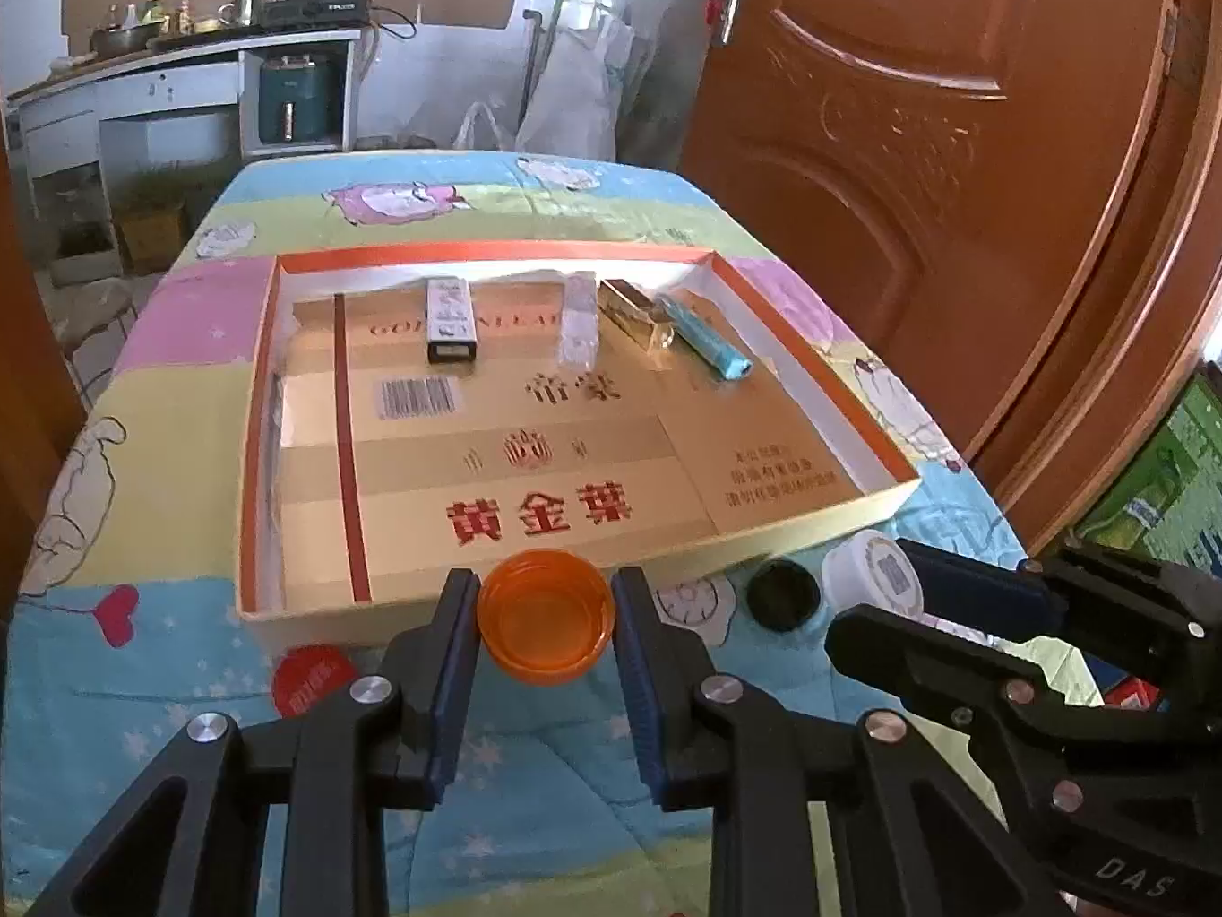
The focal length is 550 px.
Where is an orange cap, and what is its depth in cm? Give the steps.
Pixel: (546, 627)
Opposite edges: (531, 549), (562, 683)
Size in pixels = √((562 - 531)² + (683 - 549)²) = 138 px
Physical size ≈ 3.0 cm
Depth = focal length · physical size / size in pixels = 550 · 3.0 / 138 = 12.0 cm
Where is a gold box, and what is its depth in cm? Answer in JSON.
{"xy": [635, 318], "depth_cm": 31.6}
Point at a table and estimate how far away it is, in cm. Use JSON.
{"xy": [107, 497], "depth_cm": 17.9}
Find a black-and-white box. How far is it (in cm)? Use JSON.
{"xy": [451, 318], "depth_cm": 28.1}
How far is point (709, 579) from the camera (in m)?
0.211
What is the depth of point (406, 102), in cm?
165.8
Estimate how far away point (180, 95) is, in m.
1.060
